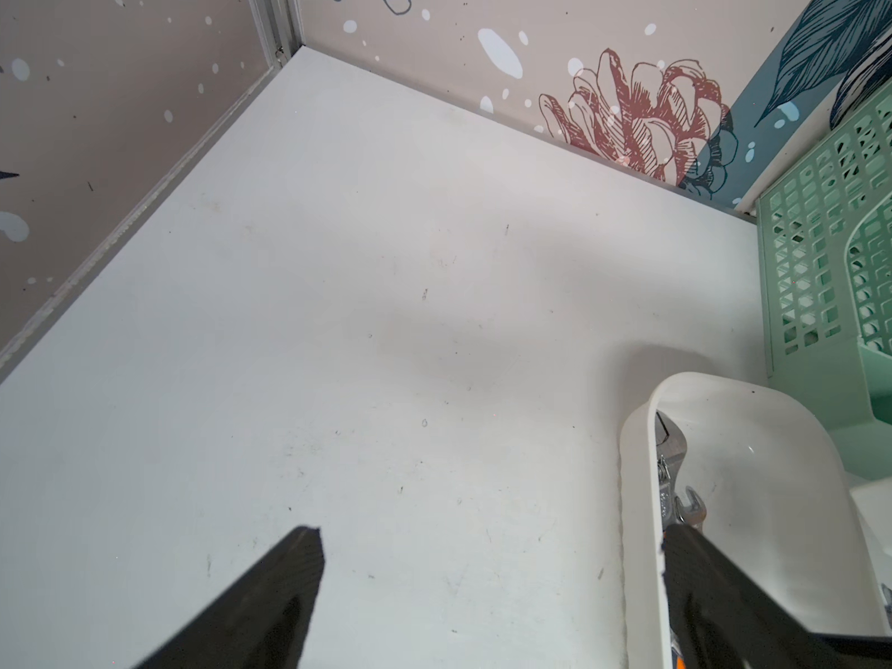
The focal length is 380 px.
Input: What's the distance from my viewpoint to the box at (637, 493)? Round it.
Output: ~27 centimeters
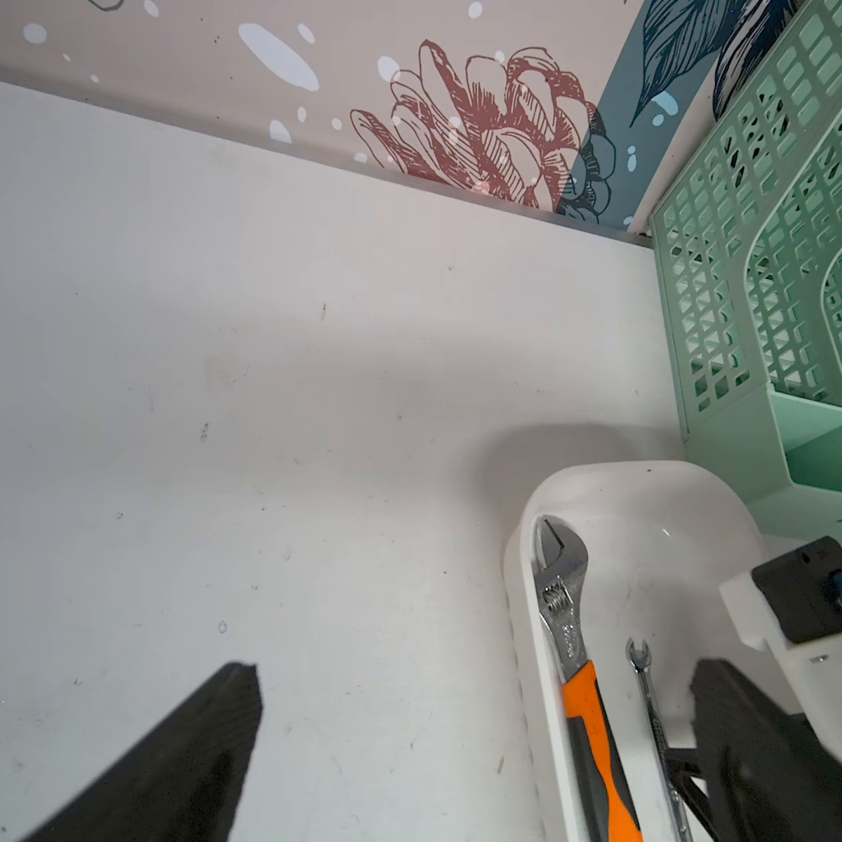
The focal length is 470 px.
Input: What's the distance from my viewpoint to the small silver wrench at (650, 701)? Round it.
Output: ~30 centimeters
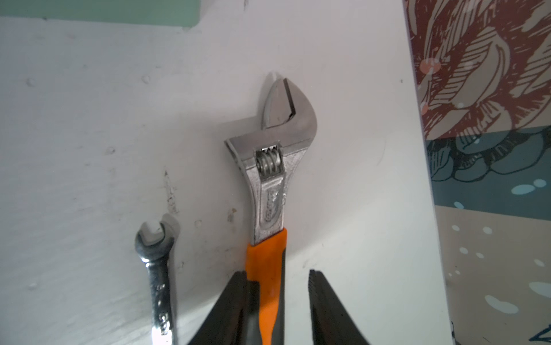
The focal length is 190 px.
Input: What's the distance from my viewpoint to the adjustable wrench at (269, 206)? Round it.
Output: ~10 centimeters
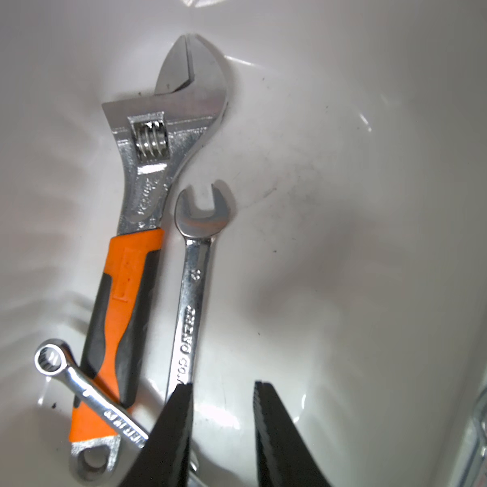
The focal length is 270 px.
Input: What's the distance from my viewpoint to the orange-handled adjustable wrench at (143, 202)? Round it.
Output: ~13 centimeters
